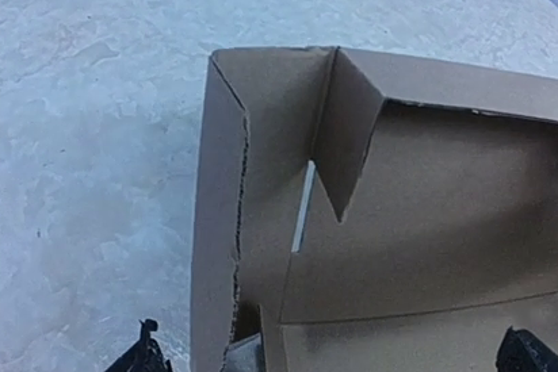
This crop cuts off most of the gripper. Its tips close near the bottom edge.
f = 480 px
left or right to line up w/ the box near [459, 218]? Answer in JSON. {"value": "right"}
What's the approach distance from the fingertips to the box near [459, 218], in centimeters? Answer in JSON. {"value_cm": 16.2}
